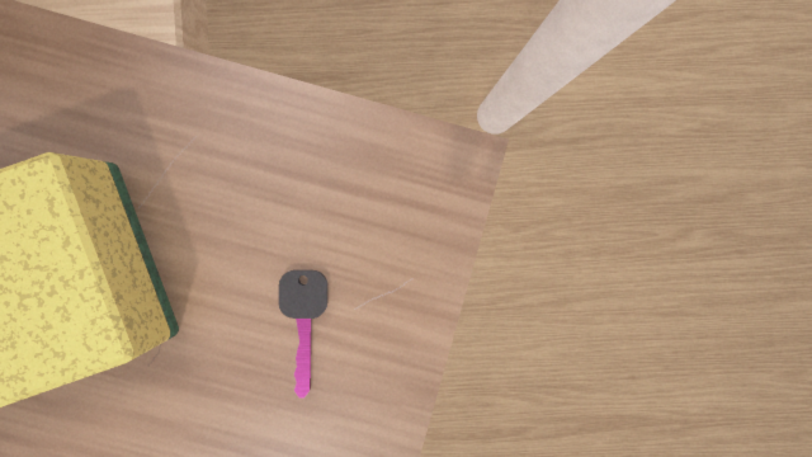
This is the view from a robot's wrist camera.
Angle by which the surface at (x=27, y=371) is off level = 0°
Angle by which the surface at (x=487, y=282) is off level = 0°
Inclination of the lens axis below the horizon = 88°
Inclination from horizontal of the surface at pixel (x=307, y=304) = 0°
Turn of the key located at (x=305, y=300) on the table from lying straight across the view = 89°
